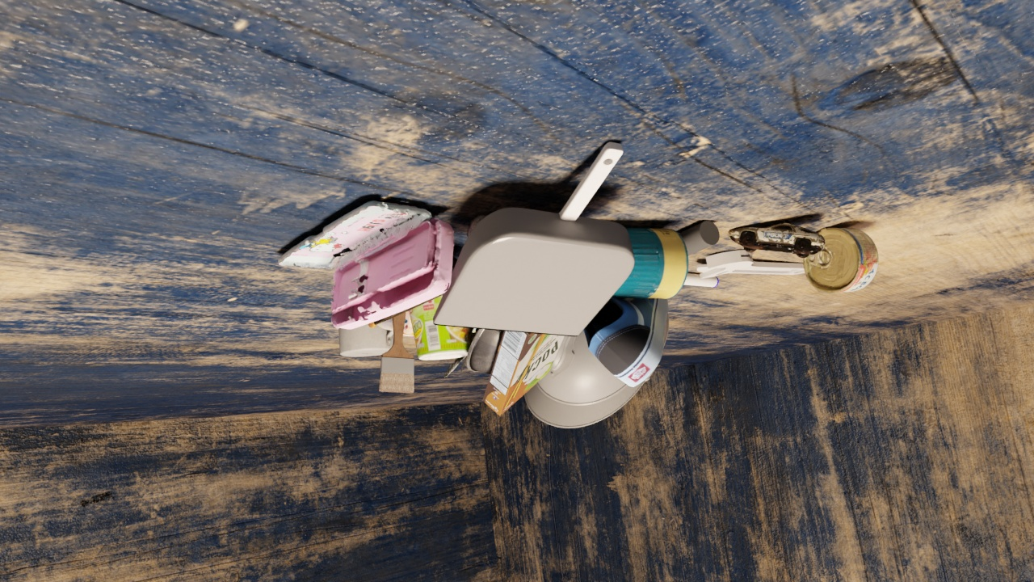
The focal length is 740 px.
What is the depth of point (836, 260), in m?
0.95
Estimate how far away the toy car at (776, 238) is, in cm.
91.3
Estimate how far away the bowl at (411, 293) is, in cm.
83.5
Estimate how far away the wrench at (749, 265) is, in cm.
112.6
